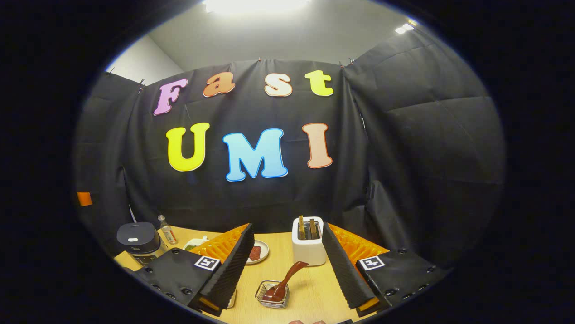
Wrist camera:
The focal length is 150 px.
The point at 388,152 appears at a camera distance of 704 mm.
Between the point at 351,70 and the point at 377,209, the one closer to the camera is the point at 377,209.
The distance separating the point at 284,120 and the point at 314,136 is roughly 214 mm.
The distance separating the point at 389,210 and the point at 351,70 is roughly 1239 mm.
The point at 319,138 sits 873 mm from the camera.
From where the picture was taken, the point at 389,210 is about 647 mm away.
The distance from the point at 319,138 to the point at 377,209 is 622 mm.
